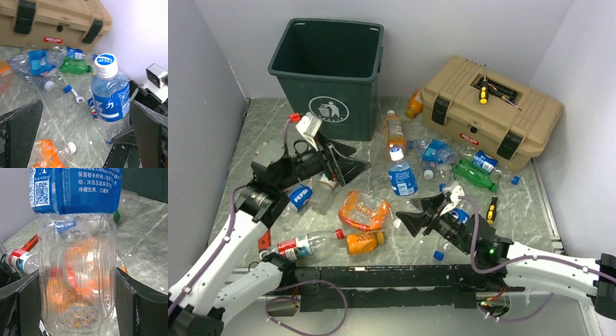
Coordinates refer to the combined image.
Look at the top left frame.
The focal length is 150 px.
the blue-labelled bottle at (109, 101) L/R of the gripper = right
forward reach from the gripper tips to the blue-labelled bottle at (109, 101) (centimetres) = 4.3
